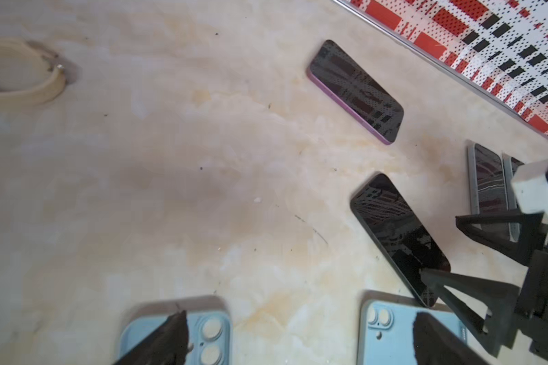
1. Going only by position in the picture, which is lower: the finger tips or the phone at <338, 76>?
The finger tips.
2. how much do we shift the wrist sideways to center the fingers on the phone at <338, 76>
5.3cm to the right.
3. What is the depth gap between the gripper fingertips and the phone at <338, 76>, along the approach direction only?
27.2cm.
